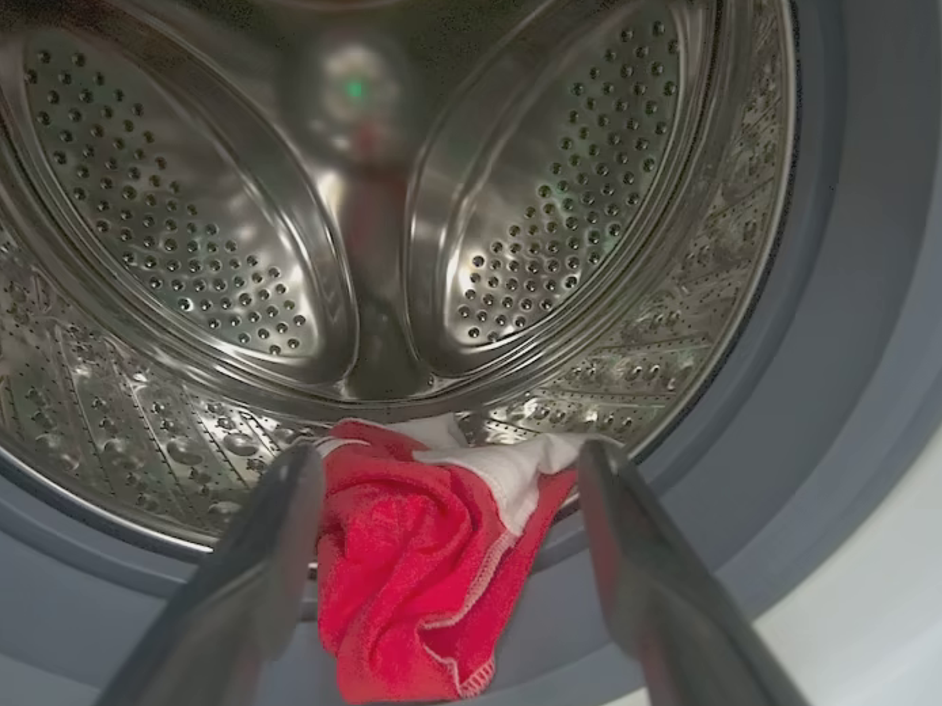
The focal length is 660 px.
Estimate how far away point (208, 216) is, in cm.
46.4
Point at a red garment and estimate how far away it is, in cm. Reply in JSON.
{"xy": [407, 587], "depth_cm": 21.0}
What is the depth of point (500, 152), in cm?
44.7
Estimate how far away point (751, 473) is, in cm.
17.8
